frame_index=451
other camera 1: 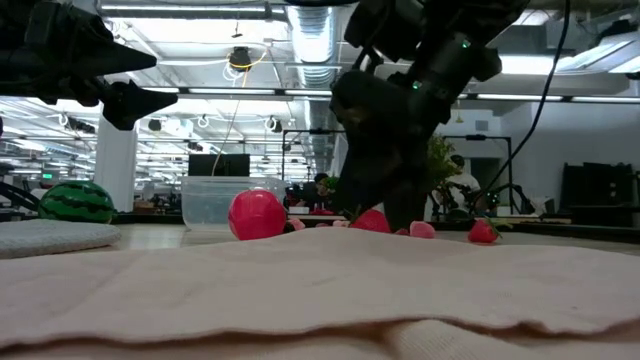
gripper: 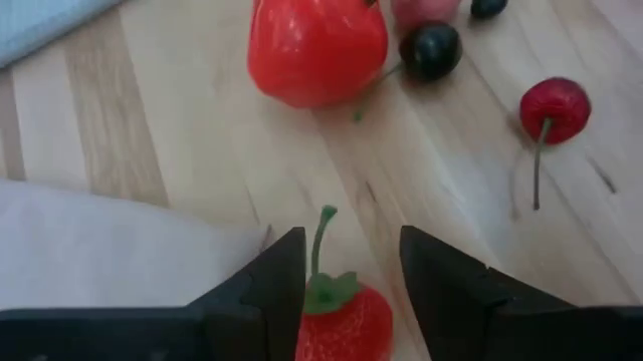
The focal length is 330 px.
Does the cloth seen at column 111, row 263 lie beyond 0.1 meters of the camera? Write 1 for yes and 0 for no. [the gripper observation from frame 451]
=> 1
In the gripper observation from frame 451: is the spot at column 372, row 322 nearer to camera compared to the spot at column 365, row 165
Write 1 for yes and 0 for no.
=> 1
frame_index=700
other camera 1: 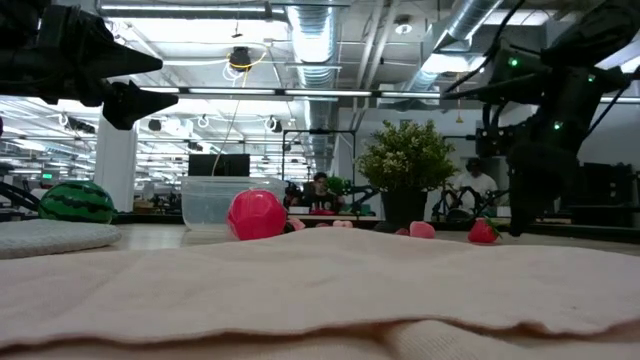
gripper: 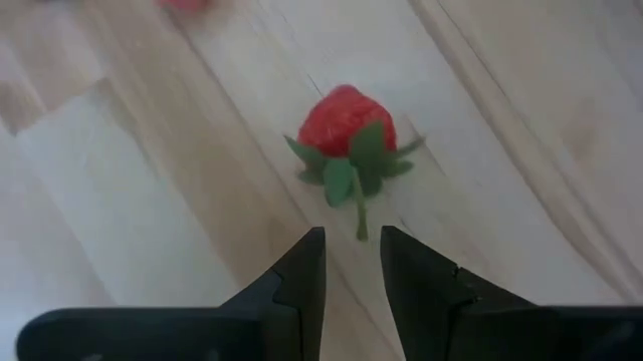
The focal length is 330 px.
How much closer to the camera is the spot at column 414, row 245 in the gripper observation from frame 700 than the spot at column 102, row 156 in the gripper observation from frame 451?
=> 0.10 meters.
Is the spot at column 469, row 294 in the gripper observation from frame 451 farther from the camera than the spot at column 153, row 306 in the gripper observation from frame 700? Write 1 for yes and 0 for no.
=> 0
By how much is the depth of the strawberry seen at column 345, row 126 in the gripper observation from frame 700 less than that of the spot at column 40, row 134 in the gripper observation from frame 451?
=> 0.09 meters.
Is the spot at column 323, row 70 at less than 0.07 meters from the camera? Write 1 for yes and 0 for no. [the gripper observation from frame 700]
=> 0
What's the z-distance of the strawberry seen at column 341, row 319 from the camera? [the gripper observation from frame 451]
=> 0.10 meters.
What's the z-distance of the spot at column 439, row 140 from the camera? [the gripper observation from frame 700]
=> 0.12 meters.
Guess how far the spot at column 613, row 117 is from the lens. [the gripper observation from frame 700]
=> 0.12 meters.
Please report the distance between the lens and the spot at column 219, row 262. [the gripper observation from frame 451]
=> 0.13 meters.
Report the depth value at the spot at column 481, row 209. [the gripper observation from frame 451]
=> 0.13 meters.
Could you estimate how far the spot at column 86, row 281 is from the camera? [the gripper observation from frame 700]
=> 0.12 meters.
